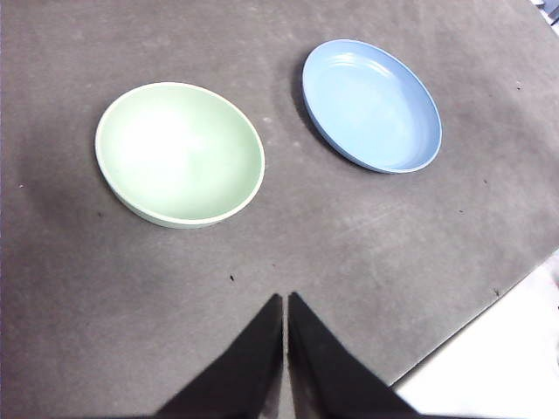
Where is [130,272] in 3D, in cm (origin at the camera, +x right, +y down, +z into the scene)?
(-12.7, 5.1, 32.5)

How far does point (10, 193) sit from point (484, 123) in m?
0.613

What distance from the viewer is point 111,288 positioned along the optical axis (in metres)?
0.315

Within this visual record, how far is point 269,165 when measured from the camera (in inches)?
16.74

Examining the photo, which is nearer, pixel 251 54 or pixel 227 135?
pixel 227 135

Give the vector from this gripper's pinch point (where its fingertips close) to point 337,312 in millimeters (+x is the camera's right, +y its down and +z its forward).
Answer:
(49, 69, 258)

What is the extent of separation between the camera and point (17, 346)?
276 millimetres

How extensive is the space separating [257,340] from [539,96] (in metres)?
0.814

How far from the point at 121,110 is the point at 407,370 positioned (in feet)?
1.151

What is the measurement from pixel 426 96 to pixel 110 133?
1.347 feet

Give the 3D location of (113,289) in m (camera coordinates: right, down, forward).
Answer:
(-0.136, 0.063, 0.315)

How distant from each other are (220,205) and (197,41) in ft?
0.738

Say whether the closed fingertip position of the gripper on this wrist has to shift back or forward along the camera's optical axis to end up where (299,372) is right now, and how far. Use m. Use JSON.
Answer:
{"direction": "back", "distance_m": 0.027}

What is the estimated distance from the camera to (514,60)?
0.739m

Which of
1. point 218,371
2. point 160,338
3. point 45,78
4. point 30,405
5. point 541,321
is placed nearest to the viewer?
point 218,371

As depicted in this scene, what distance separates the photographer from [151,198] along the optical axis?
13.61 inches

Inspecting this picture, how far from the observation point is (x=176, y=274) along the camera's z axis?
0.339 m

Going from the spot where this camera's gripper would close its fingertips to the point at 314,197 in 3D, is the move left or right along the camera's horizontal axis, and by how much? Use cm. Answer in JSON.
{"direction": "right", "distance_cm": 3.0}

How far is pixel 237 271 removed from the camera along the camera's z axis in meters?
0.361

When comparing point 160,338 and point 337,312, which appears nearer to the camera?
point 160,338

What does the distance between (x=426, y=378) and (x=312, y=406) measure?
0.359m

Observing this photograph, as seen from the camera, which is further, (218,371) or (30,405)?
(30,405)

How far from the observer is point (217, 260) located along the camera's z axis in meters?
0.359

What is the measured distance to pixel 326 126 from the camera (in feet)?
1.538

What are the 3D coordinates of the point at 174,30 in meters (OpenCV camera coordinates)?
(-0.127, -0.204, 0.452)

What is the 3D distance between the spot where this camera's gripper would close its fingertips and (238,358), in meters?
0.041

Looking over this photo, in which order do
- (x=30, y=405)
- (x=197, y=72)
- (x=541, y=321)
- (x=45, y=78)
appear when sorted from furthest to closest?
(x=541, y=321) > (x=197, y=72) > (x=45, y=78) > (x=30, y=405)
